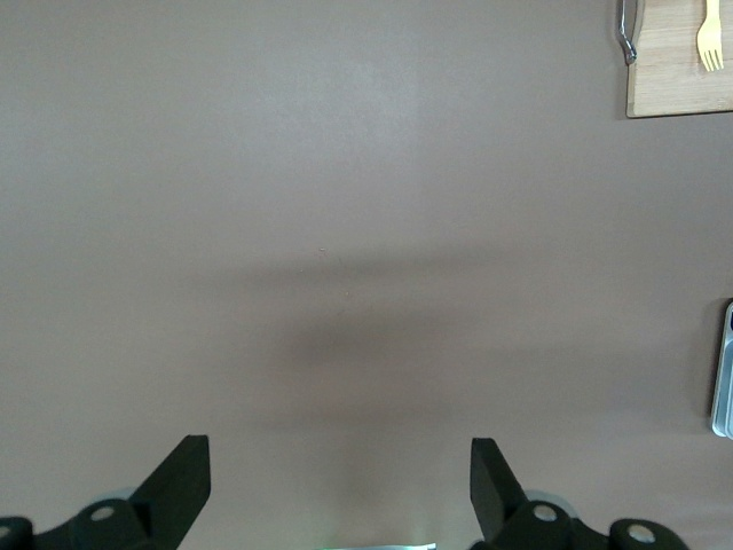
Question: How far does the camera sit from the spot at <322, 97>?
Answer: 20.3 in

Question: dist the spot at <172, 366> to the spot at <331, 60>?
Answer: 17.3 in

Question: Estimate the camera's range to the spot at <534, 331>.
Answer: 23.5 in

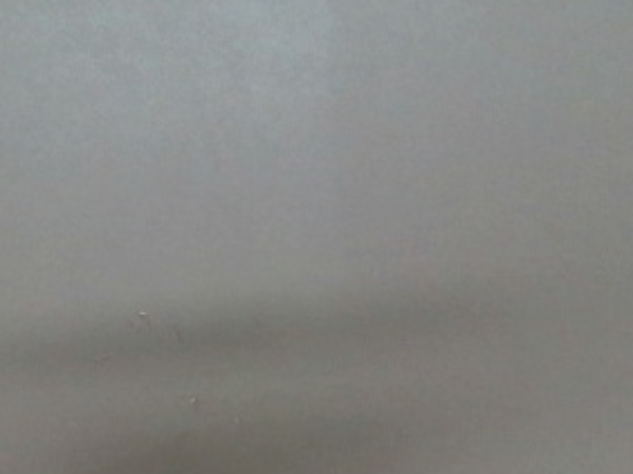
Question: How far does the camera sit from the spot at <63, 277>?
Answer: 21.3 in

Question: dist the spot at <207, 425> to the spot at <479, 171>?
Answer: 9.3 in

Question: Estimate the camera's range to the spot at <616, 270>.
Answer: 22.7 in

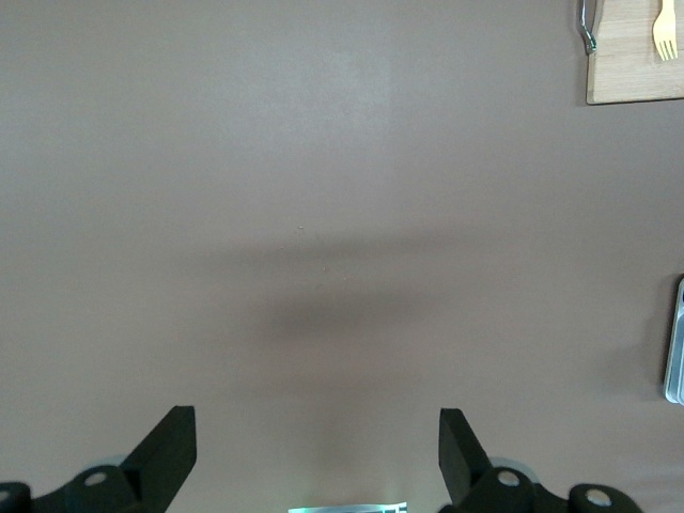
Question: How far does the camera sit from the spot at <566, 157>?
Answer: 21.4 in

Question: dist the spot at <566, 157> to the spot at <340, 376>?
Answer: 17.2 in

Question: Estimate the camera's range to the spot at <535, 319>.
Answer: 23.7 in

